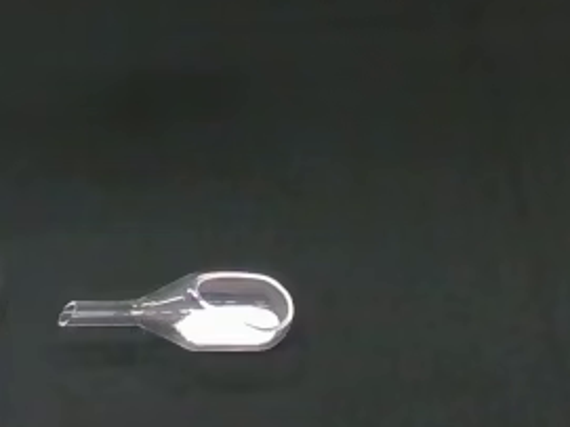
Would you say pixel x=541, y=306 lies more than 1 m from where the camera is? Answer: No.
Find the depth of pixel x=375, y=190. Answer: 0.662 m.
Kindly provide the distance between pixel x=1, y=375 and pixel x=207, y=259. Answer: 0.110 m.
